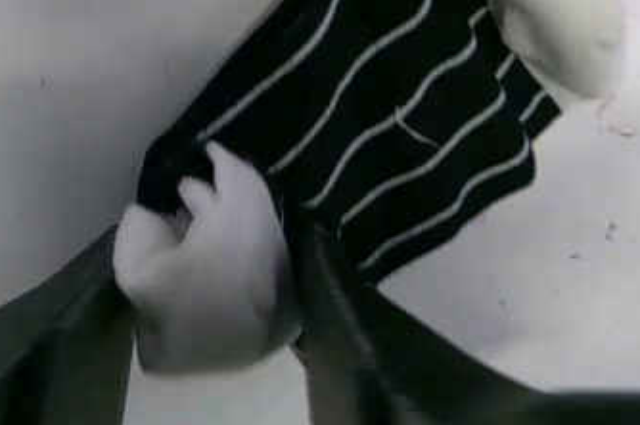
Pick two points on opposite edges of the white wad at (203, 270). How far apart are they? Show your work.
Actual size ≈ 3.6 cm
Edge pixels: (178, 185), (233, 370)
Size in the image = √((233 - 178)² + (370 - 185)²) = 193 px
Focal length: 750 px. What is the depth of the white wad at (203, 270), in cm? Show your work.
Distance from the camera = focal length · actual size / size in the image = 750 · 3.6 / 193 = 14.0 cm
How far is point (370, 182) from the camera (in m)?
0.175
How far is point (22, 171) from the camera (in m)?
0.149
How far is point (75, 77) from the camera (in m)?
0.146
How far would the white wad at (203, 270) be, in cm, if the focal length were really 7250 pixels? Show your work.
Distance from the camera = focal length · actual size / size in the image = 7250 · 3.6 / 193 = 135.2 cm
